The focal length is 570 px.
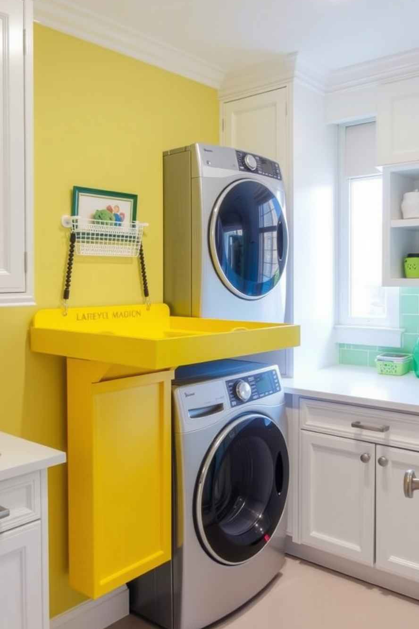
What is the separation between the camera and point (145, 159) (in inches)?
99.3

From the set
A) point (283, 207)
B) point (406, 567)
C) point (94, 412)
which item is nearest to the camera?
point (94, 412)

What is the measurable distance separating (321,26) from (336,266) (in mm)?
1287

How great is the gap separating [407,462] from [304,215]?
1293 mm

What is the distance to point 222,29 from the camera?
7.87ft

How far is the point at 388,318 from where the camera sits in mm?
3088

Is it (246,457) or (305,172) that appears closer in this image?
(246,457)

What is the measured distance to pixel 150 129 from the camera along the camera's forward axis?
2549mm

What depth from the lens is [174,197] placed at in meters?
2.54

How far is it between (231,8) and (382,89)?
2.90 ft

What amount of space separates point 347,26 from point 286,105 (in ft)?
1.56

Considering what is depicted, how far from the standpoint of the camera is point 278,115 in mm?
2802

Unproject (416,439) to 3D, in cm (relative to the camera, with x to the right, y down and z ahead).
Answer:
(83, 50, 231)

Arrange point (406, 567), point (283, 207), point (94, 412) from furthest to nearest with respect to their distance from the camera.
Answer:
1. point (283, 207)
2. point (406, 567)
3. point (94, 412)

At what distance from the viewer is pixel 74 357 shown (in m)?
1.92

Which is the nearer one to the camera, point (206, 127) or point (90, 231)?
point (90, 231)

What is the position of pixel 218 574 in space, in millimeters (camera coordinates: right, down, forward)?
(36, 1017, 2236)

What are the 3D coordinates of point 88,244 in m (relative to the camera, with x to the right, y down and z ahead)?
(-0.48, -0.28, 2.25)

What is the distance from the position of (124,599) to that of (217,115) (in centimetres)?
233

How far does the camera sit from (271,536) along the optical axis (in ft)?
8.08

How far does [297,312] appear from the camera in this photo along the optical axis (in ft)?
9.53

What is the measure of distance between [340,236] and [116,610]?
2187 millimetres

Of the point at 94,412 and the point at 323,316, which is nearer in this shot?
the point at 94,412
